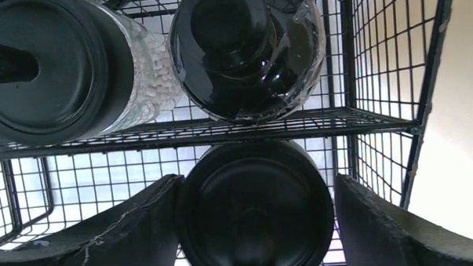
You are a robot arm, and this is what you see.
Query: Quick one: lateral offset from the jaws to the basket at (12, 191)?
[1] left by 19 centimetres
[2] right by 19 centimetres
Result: [1] left by 19 centimetres
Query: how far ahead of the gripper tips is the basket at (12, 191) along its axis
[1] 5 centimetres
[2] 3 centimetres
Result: [1] 5 centimetres
